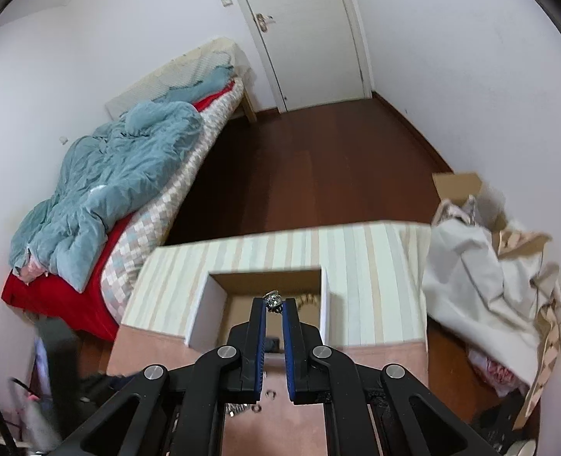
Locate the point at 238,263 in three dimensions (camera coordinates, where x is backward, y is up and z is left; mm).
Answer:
(-439, -66, 79)

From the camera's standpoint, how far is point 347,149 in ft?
4.67

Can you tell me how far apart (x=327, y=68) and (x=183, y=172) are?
1788 millimetres

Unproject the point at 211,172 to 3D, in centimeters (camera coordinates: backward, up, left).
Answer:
(-167.7, 41.8, 50.5)

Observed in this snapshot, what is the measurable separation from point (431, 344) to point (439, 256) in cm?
28.2

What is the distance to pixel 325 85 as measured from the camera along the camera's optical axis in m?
1.95

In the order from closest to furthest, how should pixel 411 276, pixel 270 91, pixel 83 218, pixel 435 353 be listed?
pixel 411 276 < pixel 83 218 < pixel 435 353 < pixel 270 91

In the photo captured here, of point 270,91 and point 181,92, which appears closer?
point 181,92

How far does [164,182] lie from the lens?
74.3 cm

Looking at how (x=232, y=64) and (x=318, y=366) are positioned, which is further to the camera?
(x=232, y=64)

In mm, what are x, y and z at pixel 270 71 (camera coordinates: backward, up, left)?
(-1866, 1456, 79)

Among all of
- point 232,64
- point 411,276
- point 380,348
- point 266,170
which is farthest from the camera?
point 232,64

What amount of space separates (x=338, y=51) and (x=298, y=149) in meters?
1.15

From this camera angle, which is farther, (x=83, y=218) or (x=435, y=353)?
(x=435, y=353)

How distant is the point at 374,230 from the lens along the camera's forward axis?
40.6 centimetres

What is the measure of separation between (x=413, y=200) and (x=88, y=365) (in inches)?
75.09

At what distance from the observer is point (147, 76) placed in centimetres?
174.5

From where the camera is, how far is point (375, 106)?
5.997 feet

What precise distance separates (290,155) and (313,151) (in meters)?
0.16

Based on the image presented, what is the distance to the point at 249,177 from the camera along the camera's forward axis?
4.849ft

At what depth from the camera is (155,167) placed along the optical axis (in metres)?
0.71

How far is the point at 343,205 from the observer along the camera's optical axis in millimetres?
1096

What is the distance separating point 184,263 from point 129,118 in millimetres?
1260
